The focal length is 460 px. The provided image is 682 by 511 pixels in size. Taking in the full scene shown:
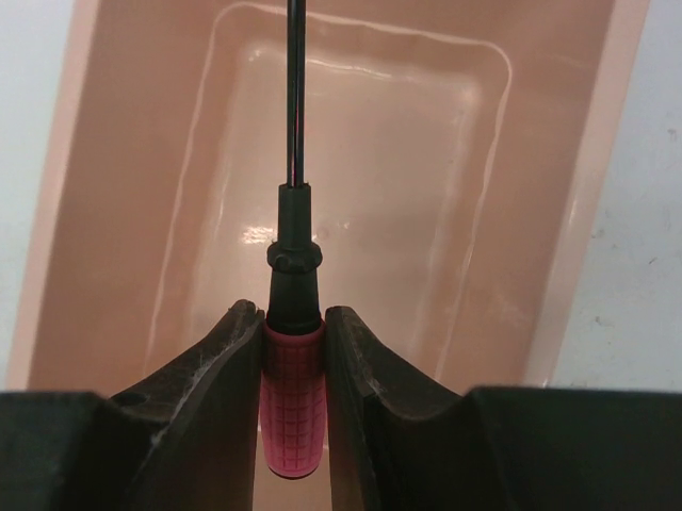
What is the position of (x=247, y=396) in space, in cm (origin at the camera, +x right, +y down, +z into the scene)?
(-2.1, 3.2, 10.3)

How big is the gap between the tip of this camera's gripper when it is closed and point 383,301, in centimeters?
17.3

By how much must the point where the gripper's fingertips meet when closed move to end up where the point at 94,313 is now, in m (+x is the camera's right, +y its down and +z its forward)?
(-0.106, 0.011, 0.068)

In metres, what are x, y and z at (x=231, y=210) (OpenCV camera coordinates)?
(-0.076, -0.032, 0.317)

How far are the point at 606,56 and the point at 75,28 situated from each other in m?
0.20

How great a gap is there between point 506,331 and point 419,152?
0.14m

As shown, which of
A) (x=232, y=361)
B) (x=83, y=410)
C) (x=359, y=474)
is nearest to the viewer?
(x=83, y=410)

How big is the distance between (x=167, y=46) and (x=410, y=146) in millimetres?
161

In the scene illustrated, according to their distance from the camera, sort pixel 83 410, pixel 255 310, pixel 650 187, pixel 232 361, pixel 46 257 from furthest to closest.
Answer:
pixel 650 187, pixel 46 257, pixel 255 310, pixel 232 361, pixel 83 410

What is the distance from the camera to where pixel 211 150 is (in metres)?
0.30

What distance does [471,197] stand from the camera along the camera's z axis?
31.1cm

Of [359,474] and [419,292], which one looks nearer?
[359,474]

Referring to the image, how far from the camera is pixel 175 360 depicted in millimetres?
92

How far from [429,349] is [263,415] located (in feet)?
0.64

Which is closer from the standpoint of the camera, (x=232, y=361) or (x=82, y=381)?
(x=232, y=361)

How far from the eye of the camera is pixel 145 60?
210mm

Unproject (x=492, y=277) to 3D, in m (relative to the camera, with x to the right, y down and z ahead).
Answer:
(0.083, 0.012, 0.261)

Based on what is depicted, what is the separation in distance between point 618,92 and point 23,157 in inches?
14.54

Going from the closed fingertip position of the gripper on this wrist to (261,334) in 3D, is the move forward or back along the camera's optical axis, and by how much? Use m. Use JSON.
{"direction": "back", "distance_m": 0.020}

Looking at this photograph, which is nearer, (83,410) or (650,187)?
(83,410)

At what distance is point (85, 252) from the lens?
0.20m

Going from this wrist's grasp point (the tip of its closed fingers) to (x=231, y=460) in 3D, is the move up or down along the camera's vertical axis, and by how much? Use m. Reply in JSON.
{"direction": "down", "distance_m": 0.019}

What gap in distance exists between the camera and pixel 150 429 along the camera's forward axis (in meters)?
0.04

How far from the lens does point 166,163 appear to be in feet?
0.83

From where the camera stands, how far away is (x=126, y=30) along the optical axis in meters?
0.19

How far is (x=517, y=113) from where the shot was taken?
26.9 centimetres

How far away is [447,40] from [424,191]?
9.1cm
